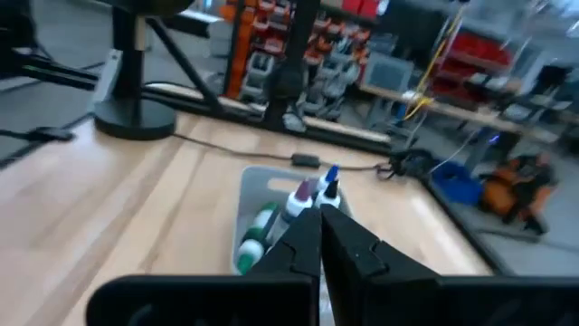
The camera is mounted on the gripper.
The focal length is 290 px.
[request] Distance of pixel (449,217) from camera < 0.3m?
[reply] no
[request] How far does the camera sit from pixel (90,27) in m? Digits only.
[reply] 3.61
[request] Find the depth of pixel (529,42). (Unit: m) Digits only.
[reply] 3.86
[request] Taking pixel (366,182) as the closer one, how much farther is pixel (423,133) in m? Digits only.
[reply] 3.15
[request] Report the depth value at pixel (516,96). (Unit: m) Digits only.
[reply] 3.05
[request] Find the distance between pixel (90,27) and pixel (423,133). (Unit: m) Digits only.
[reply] 4.38
